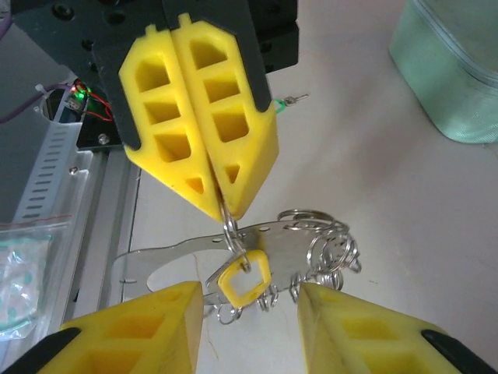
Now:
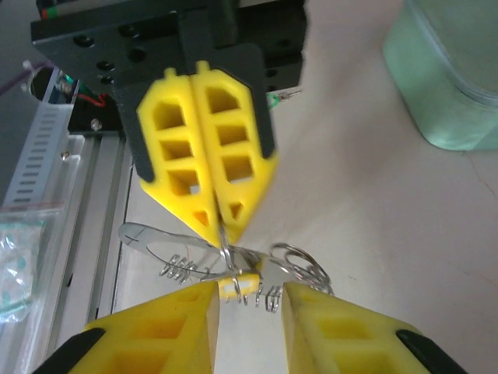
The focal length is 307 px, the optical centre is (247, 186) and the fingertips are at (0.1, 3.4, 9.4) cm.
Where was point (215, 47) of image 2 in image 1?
[196, 0]
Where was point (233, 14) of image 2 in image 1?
out of view
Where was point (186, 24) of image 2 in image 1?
out of view
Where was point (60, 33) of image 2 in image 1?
[37, 5]
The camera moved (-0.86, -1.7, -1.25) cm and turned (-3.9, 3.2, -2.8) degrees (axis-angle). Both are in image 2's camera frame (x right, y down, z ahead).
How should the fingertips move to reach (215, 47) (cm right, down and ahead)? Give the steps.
Same point in image 1: (196, 0)
Lens distortion: small
Without the rotation = (196, 0) rotated by (3.9, -3.2, 2.8) degrees = (186, -35)
Shift in y = -35 - 47 = -82 px
Pixels from centre = -35 - 186 = -221 px
Depth = (focal length × move down - pixels from centre × move ahead) / shift = (307 × (-1.7) - (-221) × (-1.25)) / (-82) = (-521.9 - 276.25) / (-82) = -798.15 / (-82) = 9.7 cm
Right of the camera = (x - centre x) × depth / focal length = (215 - 247) × 9.7 / 307 = -1.0 cm
Down from the camera = (y - centre y) × depth / focal length = (47 - 186) × 9.7 / 307 = -4.4 cm
From the fingertips = (right, down, depth) - fingertips = (-1.0, -4.4, 9.7) - (0.1, 3.4, 9.4) = (-1.1, -7.8, 0.3) cm
Between the fingers? no
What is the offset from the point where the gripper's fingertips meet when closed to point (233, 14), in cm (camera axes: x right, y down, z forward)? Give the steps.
Same point in image 1: out of view, so can't triangulate
Estimated depth ≈ 10.4 cm
Right of the camera = (x - centre x) × depth / focal length = (233 - 247) × 10.4 / 307 = -0.5 cm
Down from the camera = (y - centre y) × depth / focal length = (14 - 186) × 10.4 / 307 = -5.8 cm
From the fingertips = (right, down, depth) - fingertips = (-0.5, -5.8, 10.4) - (0.1, 3.4, 9.4) = (-0.6, -9.2, 1.0) cm
Between the fingers? no
